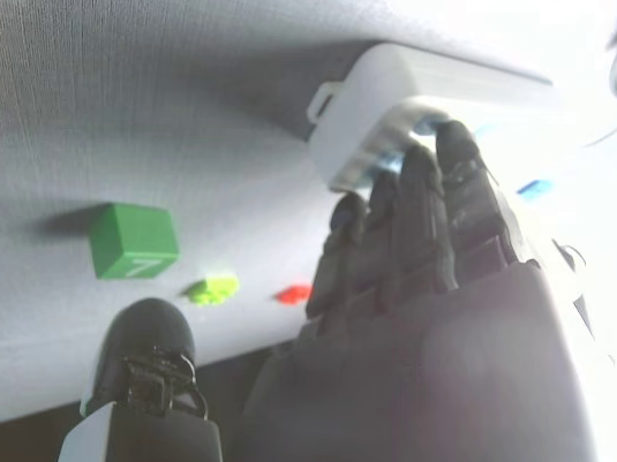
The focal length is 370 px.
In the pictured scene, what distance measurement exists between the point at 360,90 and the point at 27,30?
6.08 inches

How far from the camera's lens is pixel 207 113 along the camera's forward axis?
21.3 centimetres

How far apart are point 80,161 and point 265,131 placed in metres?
0.108

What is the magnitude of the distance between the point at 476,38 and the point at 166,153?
22.3 centimetres

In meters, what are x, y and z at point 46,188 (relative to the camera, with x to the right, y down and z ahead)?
(-0.147, -0.024, 0.213)

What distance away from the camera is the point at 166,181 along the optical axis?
250mm

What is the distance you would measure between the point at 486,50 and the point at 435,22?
70 millimetres

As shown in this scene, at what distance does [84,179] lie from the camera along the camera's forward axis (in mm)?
219

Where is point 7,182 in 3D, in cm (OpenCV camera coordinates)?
(-15.7, -2.5, 19.7)

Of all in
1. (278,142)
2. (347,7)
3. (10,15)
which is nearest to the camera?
(10,15)

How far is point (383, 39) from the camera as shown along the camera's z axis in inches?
8.42

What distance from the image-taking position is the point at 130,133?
203 millimetres

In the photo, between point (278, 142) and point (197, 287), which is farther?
point (197, 287)

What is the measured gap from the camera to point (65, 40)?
0.487 ft

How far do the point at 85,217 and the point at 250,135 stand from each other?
12.2cm

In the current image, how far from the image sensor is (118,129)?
0.198 metres

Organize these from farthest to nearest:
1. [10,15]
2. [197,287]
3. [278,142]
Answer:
[197,287] → [278,142] → [10,15]

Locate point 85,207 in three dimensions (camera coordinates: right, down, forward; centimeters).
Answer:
(-14.2, -1.5, 24.1)

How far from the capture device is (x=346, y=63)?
0.220 metres

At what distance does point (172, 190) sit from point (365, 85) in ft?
0.486

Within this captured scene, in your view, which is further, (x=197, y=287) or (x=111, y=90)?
(x=197, y=287)

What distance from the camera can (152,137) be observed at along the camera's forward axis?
0.212 m
